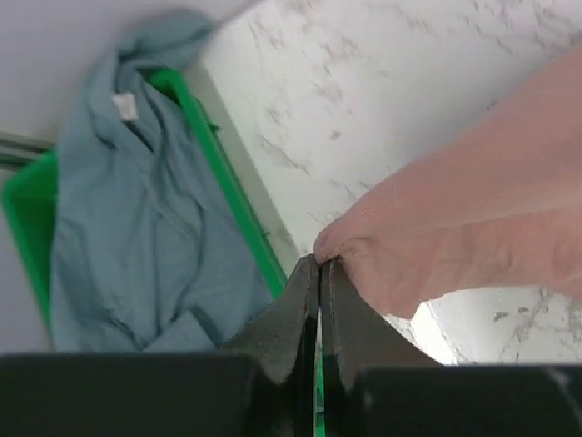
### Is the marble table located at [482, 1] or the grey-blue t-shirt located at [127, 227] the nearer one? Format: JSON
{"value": "marble table"}

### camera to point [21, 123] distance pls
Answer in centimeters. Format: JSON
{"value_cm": 54.7}

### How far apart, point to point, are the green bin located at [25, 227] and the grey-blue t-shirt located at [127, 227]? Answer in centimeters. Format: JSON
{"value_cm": 10.4}

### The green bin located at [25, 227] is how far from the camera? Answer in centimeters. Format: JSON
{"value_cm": 54.0}

